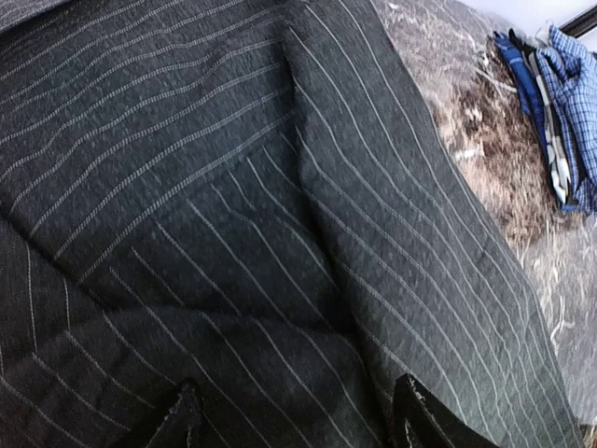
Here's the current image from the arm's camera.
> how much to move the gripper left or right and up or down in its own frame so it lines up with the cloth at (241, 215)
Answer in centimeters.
Go 2.1 cm to the left and 4.2 cm up.
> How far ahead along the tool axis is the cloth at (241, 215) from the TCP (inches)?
1.9 in ahead.
